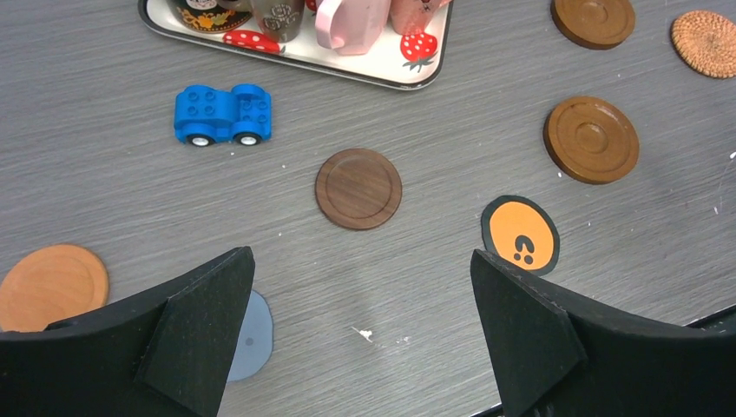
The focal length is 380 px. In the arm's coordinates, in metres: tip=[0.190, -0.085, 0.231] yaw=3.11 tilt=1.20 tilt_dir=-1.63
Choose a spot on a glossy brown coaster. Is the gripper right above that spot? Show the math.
Glossy brown coaster: pixel (358, 180)
Going straight down, the gripper lands at: (344, 303)
Offset right in the picture ≈ 0.011 m
Offset up in the picture ≈ 0.124 m
Picture right, in the arm's axes = (cos(yaw), sin(yaw)) = (cos(3.11), sin(3.11)) = (-1.000, 0.032)
Picture up, in the arm's axes = (-sin(yaw), cos(yaw)) = (-0.032, -1.000)
Move = offset right × picture right + offset up × picture up = 0.011 × (-1.000, 0.032) + 0.124 × (-0.032, -1.000) = (-0.015, -0.124) m
Goal = tip + move = (0.190, -0.085) + (-0.015, -0.124) = (0.175, -0.209) m
Length of the move = √((-0.015)² + (-0.124)²) = 0.125 m
Lined up (within 0.02 m)? 0.125 ≥ 0.02, so no
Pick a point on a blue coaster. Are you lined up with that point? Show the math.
Blue coaster: pixel (253, 349)
Going straight down, the gripper lands at: (344, 303)
Offset right in the picture ≈ -0.082 m
Offset up in the picture ≈ -0.042 m
Picture right, in the arm's axes = (cos(yaw), sin(yaw)) = (cos(3.11), sin(3.11)) = (-1.000, 0.032)
Picture up, in the arm's axes = (-sin(yaw), cos(yaw)) = (-0.032, -1.000)
Move = offset right × picture right + offset up × picture up = -0.082 × (-1.000, 0.032) + (-0.042) × (-0.032, -1.000) = (0.083, 0.039) m
Goal = tip + move = (0.190, -0.085) + (0.083, 0.039) = (0.273, -0.046) m
Length of the move = √(0.083² + 0.039²) = 0.092 m
Lined up (within 0.02 m)? 0.092 ≥ 0.02, so no
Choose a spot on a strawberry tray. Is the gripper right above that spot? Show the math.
Strawberry tray: pixel (384, 69)
Going straight down, the gripper lands at: (344, 303)
Offset right in the picture ≈ 0.040 m
Offset up in the picture ≈ 0.265 m
Picture right, in the arm's axes = (cos(yaw), sin(yaw)) = (cos(3.11), sin(3.11)) = (-1.000, 0.032)
Picture up, in the arm's axes = (-sin(yaw), cos(yaw)) = (-0.032, -1.000)
Move = offset right × picture right + offset up × picture up = 0.040 × (-1.000, 0.032) + 0.265 × (-0.032, -1.000) = (-0.048, -0.264) m
Goal = tip + move = (0.190, -0.085) + (-0.048, -0.264) = (0.142, -0.349) m
Length of the move = √((-0.048)² + (-0.264)²) = 0.268 m
Lined up (within 0.02 m)? 0.268 ≥ 0.02, so no
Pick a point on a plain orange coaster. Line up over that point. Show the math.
Plain orange coaster: pixel (55, 287)
Going straight down, the gripper lands at: (344, 303)
Offset right in the picture ≈ -0.262 m
Offset up in the picture ≈ 0.011 m
Picture right, in the arm's axes = (cos(yaw), sin(yaw)) = (cos(3.11), sin(3.11)) = (-1.000, 0.032)
Picture up, in the arm's axes = (-sin(yaw), cos(yaw)) = (-0.032, -1.000)
Move = offset right × picture right + offset up × picture up = -0.262 × (-1.000, 0.032) + 0.011 × (-0.032, -1.000) = (0.262, -0.019) m
Goal = tip + move = (0.190, -0.085) + (0.262, -0.019) = (0.452, -0.104) m
Length of the move = √(0.262² + (-0.019)²) = 0.263 m
Lined up to begin with (within 0.02 m)? 0.263 ≥ 0.02, so no
